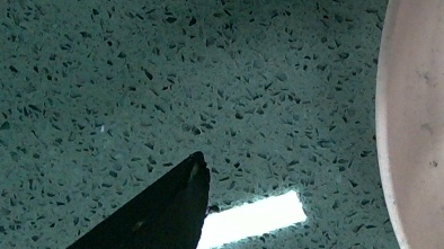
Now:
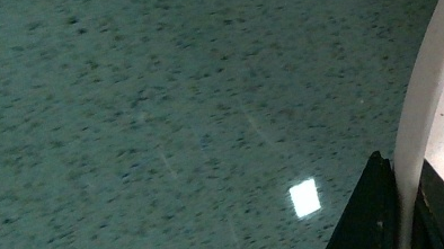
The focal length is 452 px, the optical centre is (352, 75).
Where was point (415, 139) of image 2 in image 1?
moved
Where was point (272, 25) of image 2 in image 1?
out of view
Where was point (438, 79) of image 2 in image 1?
moved
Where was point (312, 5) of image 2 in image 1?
out of view
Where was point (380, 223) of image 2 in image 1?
on the gripper
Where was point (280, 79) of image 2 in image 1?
out of view
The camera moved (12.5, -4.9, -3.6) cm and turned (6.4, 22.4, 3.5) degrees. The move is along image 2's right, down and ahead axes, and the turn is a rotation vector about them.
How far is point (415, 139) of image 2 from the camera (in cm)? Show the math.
In image 1: it moved, so can't triangulate
Estimated depth: about 8.6 cm
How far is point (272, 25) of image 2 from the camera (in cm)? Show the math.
In image 1: out of view, so can't triangulate
Estimated depth: about 20.4 cm
